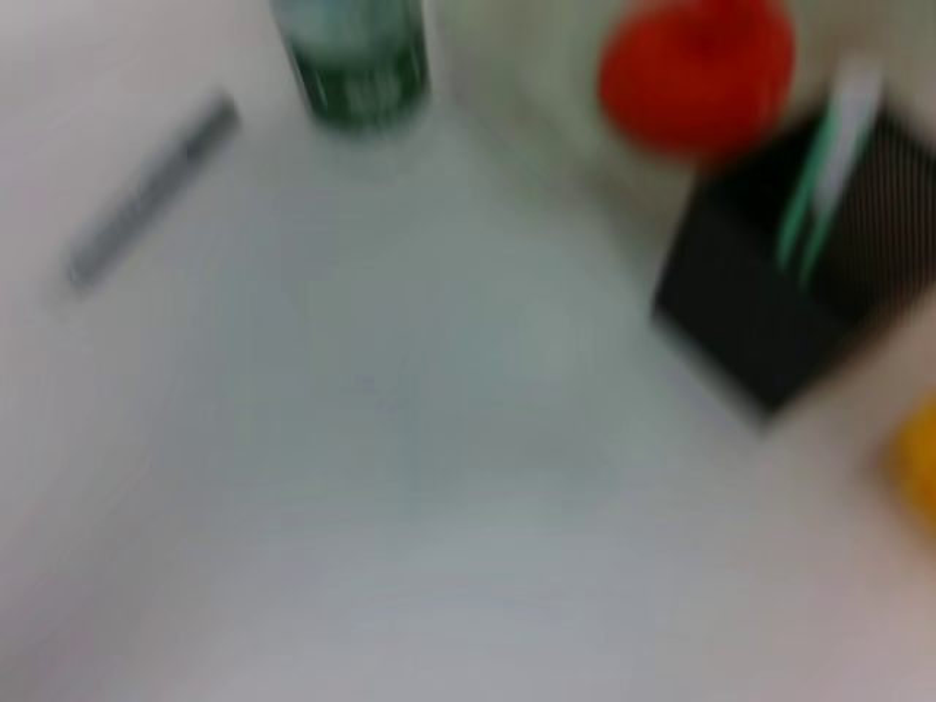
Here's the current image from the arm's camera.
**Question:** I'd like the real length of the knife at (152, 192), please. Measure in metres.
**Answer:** 0.106 metres

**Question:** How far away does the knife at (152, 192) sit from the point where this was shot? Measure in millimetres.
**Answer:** 391 millimetres

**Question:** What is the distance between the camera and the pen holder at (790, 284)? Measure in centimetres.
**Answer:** 27.7 centimetres

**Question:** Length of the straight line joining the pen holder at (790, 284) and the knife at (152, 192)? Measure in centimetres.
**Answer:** 27.0 centimetres

